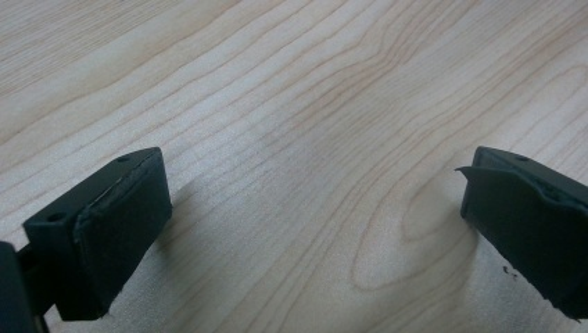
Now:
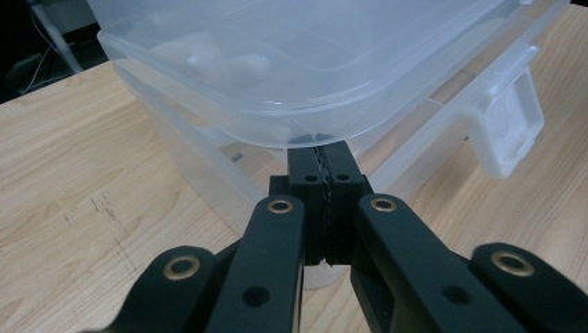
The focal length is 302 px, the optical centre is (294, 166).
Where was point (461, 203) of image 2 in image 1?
out of view
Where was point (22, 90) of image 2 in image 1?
out of view
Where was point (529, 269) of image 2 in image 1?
on the gripper
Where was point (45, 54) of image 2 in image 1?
out of view
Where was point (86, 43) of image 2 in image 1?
out of view
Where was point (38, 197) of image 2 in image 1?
out of view
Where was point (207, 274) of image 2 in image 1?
on the gripper
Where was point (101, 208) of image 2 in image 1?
out of view
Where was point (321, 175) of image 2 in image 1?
on the gripper
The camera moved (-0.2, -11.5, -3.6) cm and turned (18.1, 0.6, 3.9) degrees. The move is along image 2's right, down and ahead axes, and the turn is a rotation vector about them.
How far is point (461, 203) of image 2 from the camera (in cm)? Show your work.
Match in image 1: out of view, so can't triangulate
Depth by eye ~ 22.9 cm
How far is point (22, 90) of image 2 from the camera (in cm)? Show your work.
Match in image 1: out of view, so can't triangulate
Depth by eye ~ 141.9 cm
